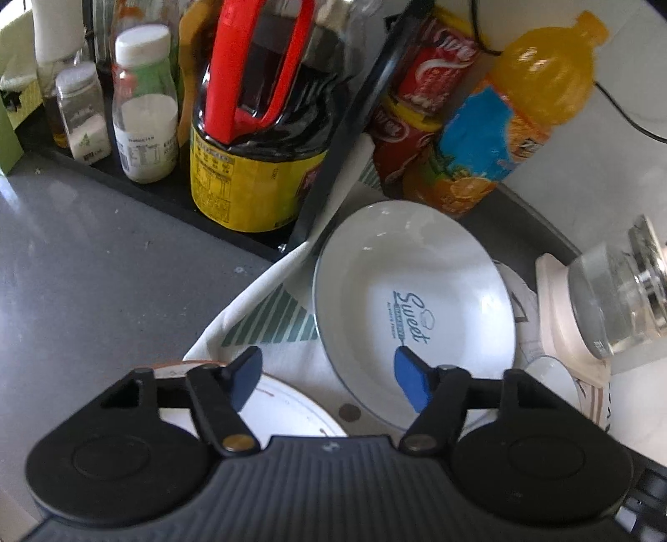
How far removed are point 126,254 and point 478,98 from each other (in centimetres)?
31.9

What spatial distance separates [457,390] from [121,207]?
27.7cm

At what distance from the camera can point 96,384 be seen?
0.548 feet

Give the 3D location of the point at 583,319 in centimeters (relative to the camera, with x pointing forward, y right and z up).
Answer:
(27.6, 30.4, -5.1)

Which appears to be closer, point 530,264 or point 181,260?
point 181,260

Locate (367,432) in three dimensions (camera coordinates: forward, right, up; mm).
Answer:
(214, 28, -118)

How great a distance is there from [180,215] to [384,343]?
0.197m

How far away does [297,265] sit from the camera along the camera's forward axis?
8.46 inches

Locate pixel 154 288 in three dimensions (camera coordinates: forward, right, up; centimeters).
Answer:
(21.0, -13.3, -0.8)

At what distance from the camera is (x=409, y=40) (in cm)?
10.0

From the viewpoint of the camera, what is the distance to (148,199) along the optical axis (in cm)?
22.1

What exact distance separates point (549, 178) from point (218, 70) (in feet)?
1.266

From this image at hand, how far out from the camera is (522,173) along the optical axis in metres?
0.321

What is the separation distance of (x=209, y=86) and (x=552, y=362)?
0.397 meters

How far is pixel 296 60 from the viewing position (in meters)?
0.126

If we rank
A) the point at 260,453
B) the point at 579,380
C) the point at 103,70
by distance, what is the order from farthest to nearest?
the point at 579,380, the point at 103,70, the point at 260,453

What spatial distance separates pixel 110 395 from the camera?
0.228 feet

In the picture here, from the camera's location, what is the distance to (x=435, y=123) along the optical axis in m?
0.253

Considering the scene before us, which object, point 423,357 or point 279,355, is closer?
point 279,355

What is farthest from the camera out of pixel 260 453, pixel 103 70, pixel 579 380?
pixel 579 380

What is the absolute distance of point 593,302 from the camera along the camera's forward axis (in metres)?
0.264

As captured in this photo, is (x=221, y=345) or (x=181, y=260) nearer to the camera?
(x=221, y=345)

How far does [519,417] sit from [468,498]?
30 millimetres
